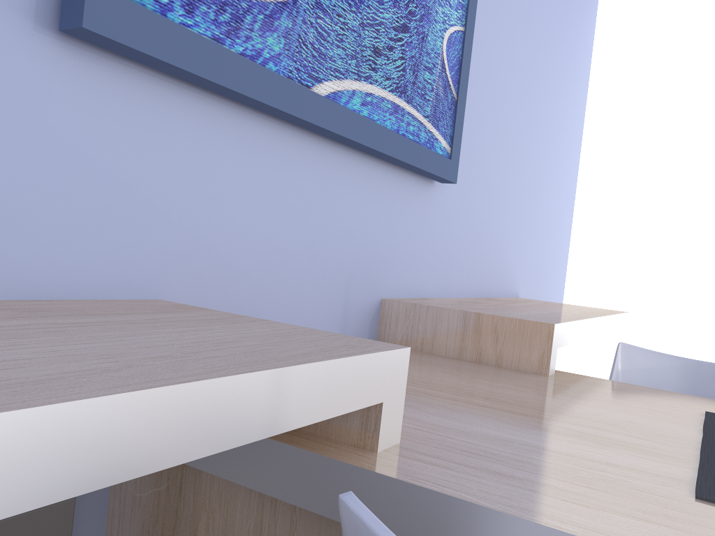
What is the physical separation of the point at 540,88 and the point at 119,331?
2.47m

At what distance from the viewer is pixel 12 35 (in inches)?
30.4

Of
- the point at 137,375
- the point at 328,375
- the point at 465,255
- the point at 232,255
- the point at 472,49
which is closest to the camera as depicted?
the point at 137,375

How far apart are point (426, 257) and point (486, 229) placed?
0.52 m

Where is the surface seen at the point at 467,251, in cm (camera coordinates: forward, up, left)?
(218, 6, -39)

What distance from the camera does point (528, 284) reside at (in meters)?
2.90

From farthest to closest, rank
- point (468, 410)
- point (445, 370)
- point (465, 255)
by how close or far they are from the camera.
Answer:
point (465, 255)
point (445, 370)
point (468, 410)

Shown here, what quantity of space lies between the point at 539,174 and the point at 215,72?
7.09ft

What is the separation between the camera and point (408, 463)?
27.8 inches

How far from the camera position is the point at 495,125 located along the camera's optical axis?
2286 mm

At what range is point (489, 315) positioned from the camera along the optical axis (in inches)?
59.8

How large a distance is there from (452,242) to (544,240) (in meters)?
1.18

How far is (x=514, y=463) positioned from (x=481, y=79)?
165 centimetres

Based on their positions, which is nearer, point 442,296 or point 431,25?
point 431,25

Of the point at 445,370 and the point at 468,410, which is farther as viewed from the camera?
the point at 445,370

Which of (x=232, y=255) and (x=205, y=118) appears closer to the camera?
(x=205, y=118)

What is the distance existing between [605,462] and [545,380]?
23.3 inches

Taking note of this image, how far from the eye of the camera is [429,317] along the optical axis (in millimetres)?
1600

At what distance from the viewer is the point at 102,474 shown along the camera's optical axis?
40 cm

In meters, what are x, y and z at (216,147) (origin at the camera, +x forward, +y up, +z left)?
(1.09, 0.21, 0.25)

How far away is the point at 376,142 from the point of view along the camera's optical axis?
1420 millimetres

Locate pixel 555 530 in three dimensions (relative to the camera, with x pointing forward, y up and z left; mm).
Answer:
(569, -241, -182)

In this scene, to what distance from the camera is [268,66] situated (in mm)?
1081
